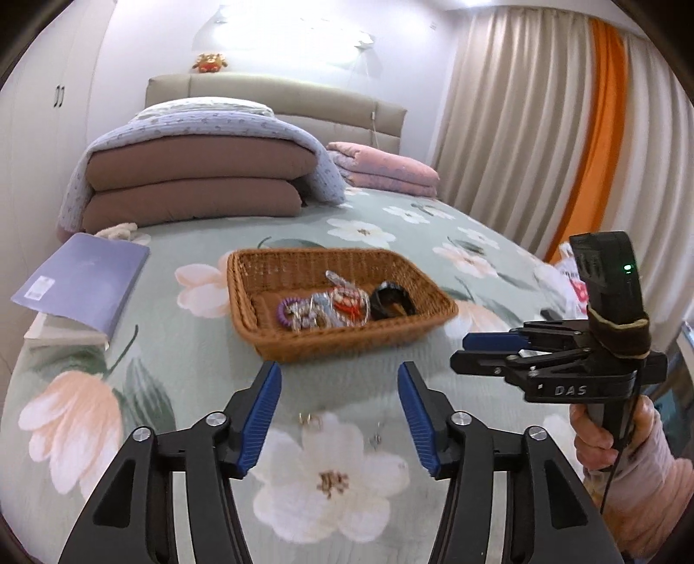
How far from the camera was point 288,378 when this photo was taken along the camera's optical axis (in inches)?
10.66

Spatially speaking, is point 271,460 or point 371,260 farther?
point 371,260

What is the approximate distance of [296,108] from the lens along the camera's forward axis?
1376mm

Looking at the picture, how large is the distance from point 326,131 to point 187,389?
178.4 centimetres

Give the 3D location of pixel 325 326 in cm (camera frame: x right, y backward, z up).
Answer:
(-1.9, -31.6, -3.4)

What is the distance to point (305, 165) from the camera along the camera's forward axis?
66.8cm

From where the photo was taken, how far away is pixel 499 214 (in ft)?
5.333

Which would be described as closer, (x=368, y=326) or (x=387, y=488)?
(x=387, y=488)

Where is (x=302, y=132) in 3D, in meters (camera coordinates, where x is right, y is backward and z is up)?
(-0.106, -0.611, 0.440)

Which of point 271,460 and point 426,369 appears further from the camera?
point 426,369

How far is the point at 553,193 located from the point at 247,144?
5.775 ft

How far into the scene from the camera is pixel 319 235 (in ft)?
2.026

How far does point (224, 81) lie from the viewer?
1.080 meters

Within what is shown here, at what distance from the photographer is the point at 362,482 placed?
0.191m

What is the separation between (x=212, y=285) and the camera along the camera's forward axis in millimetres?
377

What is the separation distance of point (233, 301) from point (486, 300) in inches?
19.43

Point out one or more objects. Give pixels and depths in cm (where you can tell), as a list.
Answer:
- purple bead ring (283,311)
- flowery green bed cover (174,347): 26.4 cm
- black band (391,299)
- brown woven basket (278,342): 22.7 cm

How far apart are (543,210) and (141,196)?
200.3cm
